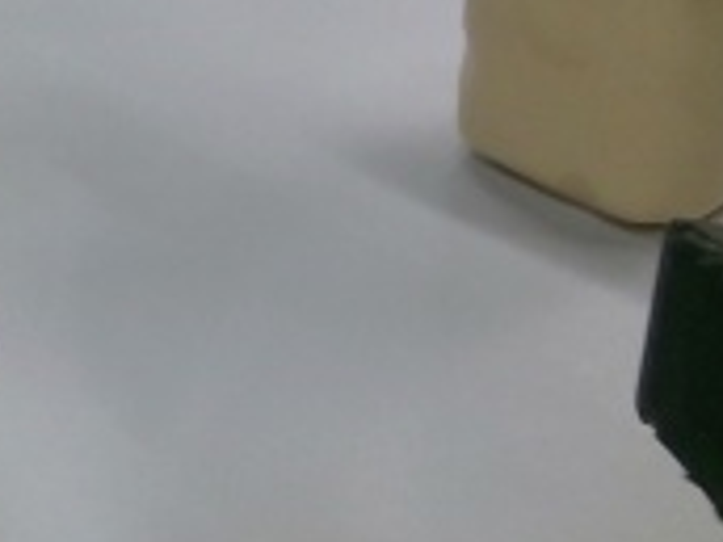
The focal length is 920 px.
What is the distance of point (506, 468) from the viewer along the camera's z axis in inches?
8.48

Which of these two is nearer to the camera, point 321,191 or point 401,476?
point 401,476

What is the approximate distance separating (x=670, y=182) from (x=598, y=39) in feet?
0.143

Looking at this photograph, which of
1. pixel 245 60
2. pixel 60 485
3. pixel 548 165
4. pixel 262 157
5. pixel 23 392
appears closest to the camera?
pixel 60 485

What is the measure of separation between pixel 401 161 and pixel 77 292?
0.383 ft

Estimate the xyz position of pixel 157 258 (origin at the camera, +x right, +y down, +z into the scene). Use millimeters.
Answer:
(-61, -4, 266)

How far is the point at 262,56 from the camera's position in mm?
370

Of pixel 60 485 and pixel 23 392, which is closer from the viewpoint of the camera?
pixel 60 485

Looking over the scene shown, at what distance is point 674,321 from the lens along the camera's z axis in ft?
0.316

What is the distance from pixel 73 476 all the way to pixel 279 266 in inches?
3.48

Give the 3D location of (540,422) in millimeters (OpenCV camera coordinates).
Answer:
(39, 34, 226)

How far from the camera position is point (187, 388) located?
227mm

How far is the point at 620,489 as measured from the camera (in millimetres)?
213

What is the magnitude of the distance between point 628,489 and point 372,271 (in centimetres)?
8.7

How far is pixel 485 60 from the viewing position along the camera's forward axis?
11.11 inches

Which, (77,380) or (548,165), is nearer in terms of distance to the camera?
(77,380)

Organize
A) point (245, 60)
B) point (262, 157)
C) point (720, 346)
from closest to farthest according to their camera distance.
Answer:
point (720, 346)
point (262, 157)
point (245, 60)

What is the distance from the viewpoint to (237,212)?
0.285 meters

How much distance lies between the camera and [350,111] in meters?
0.336

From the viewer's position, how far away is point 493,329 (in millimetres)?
249

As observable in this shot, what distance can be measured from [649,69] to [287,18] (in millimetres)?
192

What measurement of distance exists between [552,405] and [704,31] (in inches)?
3.79

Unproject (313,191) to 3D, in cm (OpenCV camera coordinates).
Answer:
(-1.6, -2.6, 29.6)
